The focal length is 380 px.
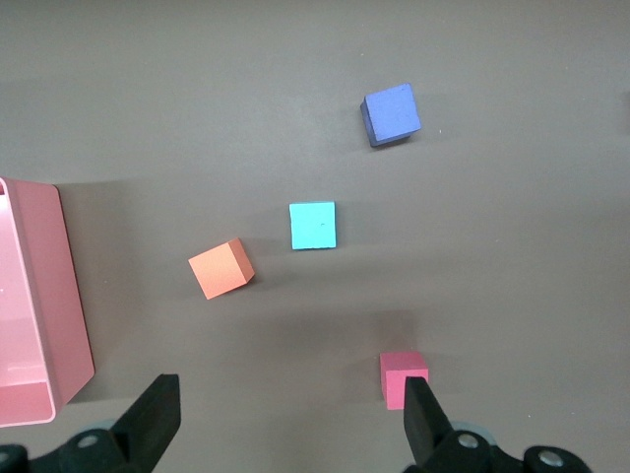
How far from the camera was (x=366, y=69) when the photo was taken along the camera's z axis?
526 mm

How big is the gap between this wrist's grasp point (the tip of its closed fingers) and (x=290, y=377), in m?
0.451

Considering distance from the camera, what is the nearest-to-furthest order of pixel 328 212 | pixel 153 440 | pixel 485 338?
pixel 153 440, pixel 328 212, pixel 485 338

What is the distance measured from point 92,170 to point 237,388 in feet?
1.283

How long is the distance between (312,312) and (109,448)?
1.572 ft

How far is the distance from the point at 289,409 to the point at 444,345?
0.259 m

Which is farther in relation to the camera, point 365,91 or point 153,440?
point 365,91

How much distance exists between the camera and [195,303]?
57.4 cm

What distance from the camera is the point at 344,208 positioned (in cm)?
55.2

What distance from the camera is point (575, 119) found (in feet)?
1.747

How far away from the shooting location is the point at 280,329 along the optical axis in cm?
57.9

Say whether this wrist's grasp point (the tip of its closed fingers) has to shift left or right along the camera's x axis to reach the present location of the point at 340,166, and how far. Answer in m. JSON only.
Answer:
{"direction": "right", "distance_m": 0.042}

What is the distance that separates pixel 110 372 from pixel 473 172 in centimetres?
62.7

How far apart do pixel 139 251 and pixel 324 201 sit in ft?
0.933

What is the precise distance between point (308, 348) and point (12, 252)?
465mm

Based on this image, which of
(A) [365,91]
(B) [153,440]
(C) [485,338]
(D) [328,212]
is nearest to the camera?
(B) [153,440]

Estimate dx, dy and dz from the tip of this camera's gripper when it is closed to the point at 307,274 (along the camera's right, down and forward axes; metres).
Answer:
(-0.005, -0.013, 0.402)

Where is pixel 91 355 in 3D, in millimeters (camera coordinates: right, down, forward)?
(-350, 176, 583)

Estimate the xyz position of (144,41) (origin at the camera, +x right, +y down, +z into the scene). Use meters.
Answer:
(-0.241, -0.276, 0.524)

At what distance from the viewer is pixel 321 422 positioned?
1.964 feet

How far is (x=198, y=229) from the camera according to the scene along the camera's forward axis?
55.9 centimetres

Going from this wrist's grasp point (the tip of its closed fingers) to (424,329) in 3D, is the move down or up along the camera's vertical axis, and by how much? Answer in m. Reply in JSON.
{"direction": "down", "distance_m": 0.072}

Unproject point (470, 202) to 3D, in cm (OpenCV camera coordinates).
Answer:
(21.9, -5.5, 54.9)

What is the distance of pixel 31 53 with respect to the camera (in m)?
0.528

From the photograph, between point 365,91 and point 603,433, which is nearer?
point 365,91

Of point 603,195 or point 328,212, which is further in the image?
point 603,195

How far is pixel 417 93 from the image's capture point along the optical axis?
0.530 meters
